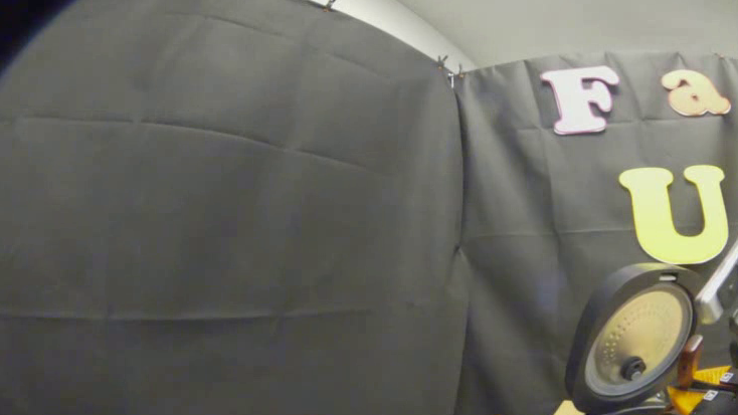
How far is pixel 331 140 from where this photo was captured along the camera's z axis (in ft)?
2.784

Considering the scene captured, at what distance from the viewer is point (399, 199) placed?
0.950 meters

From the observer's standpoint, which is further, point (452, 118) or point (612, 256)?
point (452, 118)

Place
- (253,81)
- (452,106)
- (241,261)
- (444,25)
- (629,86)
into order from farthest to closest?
(444,25), (452,106), (629,86), (253,81), (241,261)

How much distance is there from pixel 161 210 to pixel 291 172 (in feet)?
1.040

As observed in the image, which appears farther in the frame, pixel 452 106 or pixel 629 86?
pixel 452 106

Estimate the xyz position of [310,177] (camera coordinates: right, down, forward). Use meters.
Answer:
(-0.144, -0.086, 0.776)

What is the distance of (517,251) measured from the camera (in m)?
0.972

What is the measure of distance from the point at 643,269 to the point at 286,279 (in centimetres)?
66.8

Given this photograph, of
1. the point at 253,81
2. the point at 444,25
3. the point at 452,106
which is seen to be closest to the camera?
the point at 253,81

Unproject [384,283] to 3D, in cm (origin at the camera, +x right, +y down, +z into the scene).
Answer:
(3.9, 22.9, 82.5)

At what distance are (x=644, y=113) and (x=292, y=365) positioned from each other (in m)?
1.413

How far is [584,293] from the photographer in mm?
773

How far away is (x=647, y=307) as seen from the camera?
325 millimetres

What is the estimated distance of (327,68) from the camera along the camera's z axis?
0.917 m

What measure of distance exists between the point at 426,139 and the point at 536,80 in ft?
1.961

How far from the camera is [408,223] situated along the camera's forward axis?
944 mm

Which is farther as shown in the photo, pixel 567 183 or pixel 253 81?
pixel 567 183

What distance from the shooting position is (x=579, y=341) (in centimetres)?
35.2

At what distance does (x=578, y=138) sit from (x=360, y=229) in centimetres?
84.7

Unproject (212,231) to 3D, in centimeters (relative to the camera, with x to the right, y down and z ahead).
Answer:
(-31.7, 4.2, 59.4)

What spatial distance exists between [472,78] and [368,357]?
1375mm

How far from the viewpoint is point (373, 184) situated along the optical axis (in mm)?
902
